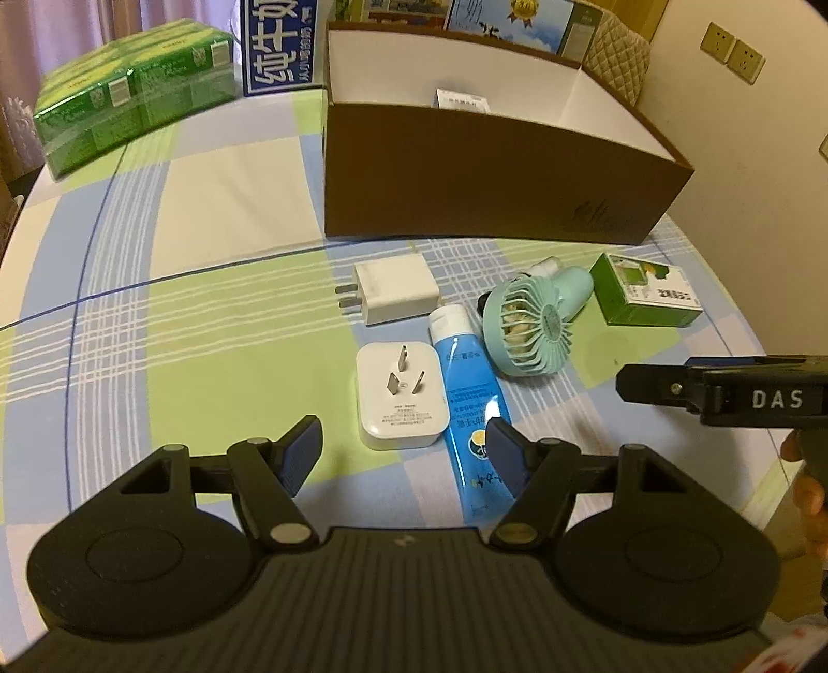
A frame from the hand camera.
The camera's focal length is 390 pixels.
Q: Reading the image from right to left, which do you come to first, the mint hand fan or the green shrink-wrapped pack?
A: the mint hand fan
Q: From the camera, which is not to the right of the other, the mint hand fan or the green shrink-wrapped pack?
A: the green shrink-wrapped pack
Q: Going from the top of the image toward the bottom, which do you get to later: the blue tube or the green shrink-wrapped pack?
A: the blue tube
